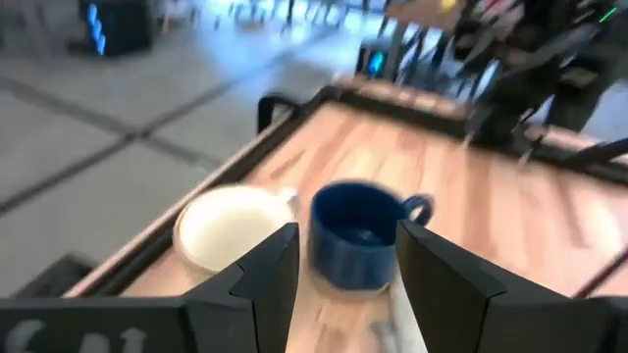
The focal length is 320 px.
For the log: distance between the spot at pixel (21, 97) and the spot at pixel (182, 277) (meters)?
2.65 m.
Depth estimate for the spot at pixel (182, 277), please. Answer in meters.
0.34 m.
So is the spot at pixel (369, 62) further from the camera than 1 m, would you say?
Yes.
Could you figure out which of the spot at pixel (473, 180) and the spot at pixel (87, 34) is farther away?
The spot at pixel (87, 34).
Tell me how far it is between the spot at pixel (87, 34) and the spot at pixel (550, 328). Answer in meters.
3.47 m.
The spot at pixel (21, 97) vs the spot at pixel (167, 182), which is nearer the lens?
The spot at pixel (167, 182).
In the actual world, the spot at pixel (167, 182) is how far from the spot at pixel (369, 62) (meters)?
1.68 m.
